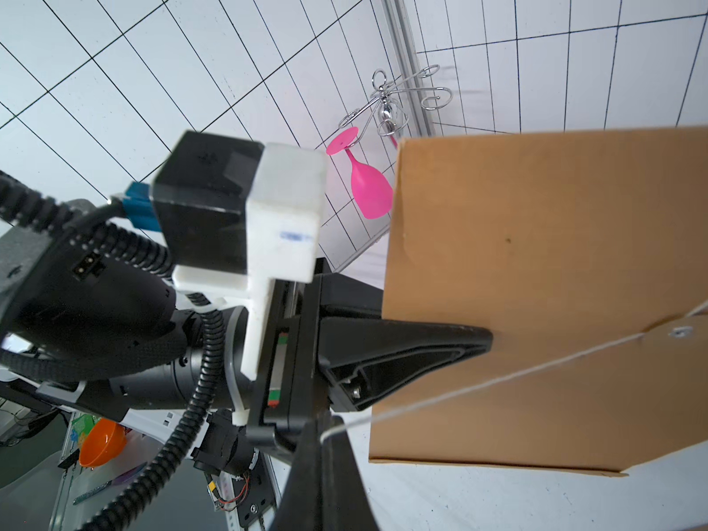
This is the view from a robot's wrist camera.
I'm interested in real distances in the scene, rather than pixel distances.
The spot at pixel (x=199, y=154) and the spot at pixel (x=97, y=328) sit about 10.3cm from each other.
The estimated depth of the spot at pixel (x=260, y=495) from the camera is 50.3cm.
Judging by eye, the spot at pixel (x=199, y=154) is 7.6cm from the camera.
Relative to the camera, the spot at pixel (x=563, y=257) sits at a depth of 10.3cm.
